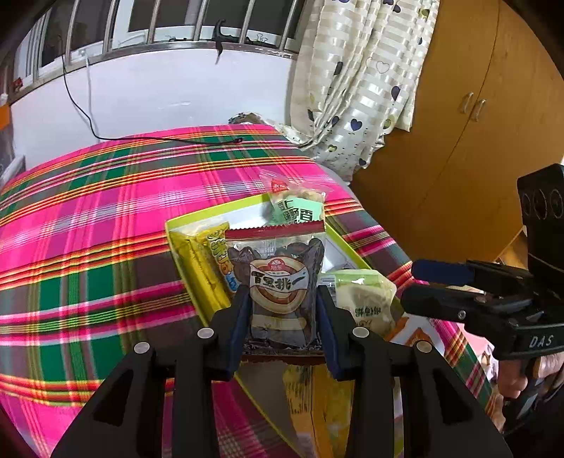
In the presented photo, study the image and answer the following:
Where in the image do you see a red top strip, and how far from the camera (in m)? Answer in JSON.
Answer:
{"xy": [276, 230], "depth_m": 0.146}

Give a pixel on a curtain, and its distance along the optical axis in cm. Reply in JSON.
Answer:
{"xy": [370, 88], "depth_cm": 59.6}

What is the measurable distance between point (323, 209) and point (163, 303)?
173 mm

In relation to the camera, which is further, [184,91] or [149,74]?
[184,91]

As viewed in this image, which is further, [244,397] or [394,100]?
[394,100]

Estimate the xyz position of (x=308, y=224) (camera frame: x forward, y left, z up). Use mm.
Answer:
(145, -19, 8)

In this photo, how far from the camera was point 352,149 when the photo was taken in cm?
80.9

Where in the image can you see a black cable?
[169,139]

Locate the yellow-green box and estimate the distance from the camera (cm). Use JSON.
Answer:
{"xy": [183, 260], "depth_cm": 17.0}

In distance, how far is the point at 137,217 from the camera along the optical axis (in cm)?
22.0

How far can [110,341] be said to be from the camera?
0.407 feet

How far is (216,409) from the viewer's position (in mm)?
117

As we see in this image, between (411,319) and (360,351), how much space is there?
0.349 feet

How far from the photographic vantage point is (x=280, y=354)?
101 millimetres

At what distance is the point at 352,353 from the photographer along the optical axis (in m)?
0.070

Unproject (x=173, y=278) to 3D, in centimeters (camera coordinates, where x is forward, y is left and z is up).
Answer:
(18.4, 10.0, -3.9)

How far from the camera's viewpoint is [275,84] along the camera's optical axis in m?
0.600

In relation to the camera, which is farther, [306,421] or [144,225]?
[144,225]

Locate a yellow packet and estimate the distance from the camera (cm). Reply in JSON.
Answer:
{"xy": [208, 260], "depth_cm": 17.9}

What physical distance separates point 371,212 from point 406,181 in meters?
0.254

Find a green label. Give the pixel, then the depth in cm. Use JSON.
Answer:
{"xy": [296, 204], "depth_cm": 20.1}

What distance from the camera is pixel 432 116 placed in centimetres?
60.3
